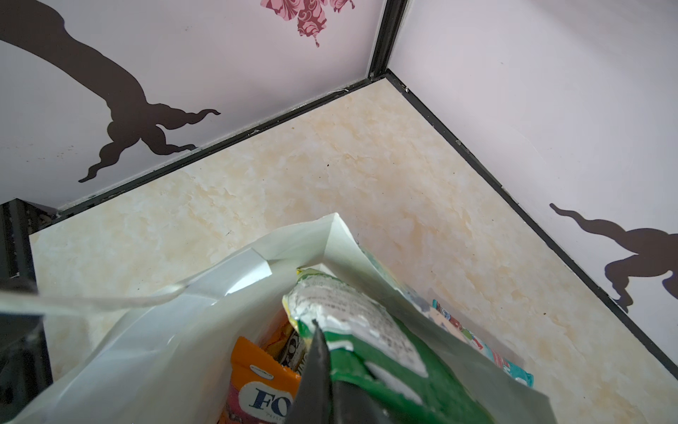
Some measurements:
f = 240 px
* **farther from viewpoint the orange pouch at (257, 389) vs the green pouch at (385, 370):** the orange pouch
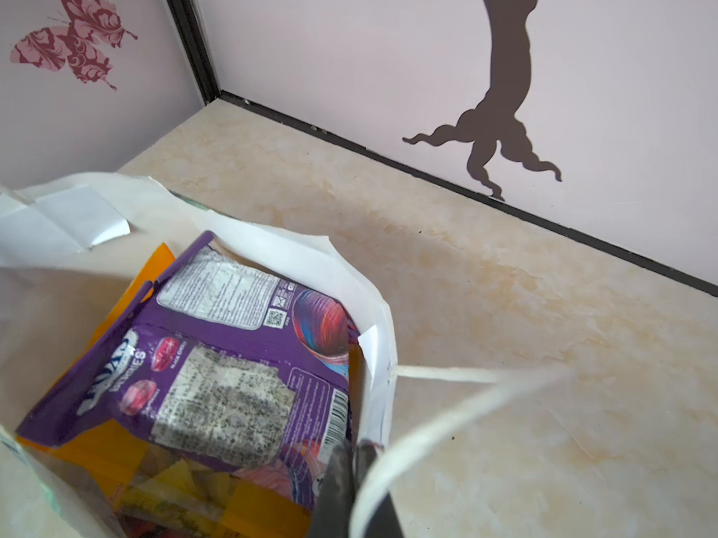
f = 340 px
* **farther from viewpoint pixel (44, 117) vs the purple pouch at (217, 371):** pixel (44, 117)
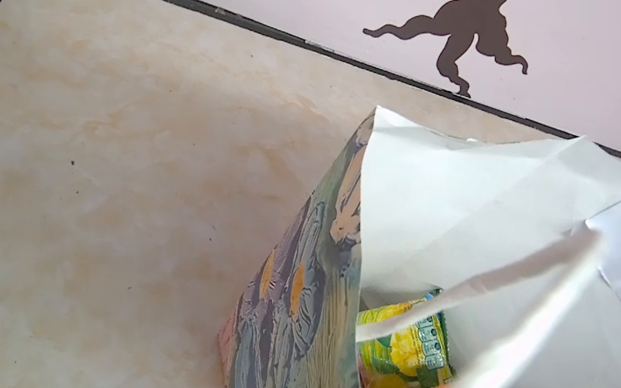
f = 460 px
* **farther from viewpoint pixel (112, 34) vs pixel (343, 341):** pixel (112, 34)
